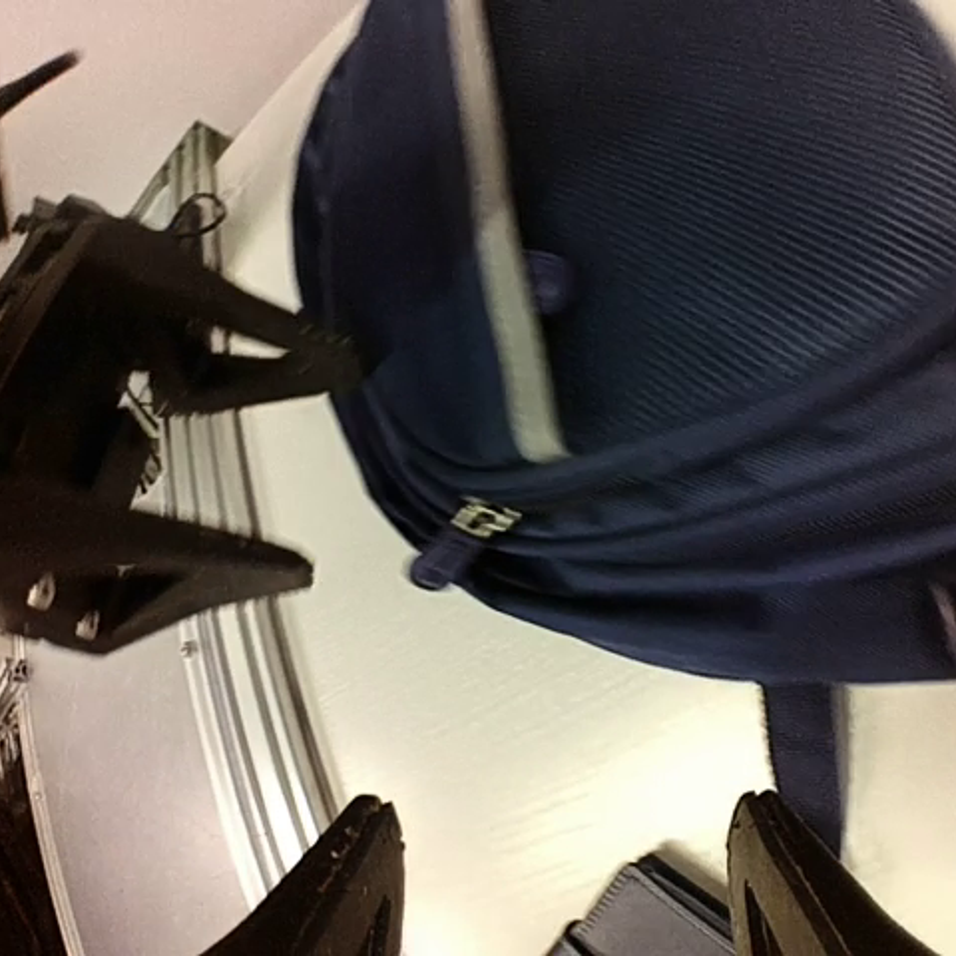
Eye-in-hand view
Prompt: In the gripper's camera frame: up or down to point at the navy bag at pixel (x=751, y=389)? Reply in plain English.
Response: Looks like up.

Prompt: How far must the fingertips go to be at the dark strap at pixel (x=805, y=712), in centimetres? Reply in plain English.
Response: 12.8 cm from the fingertips.

Prompt: Would the hand remain short of the navy bag following a 7 cm forward move along its axis?
Response: No

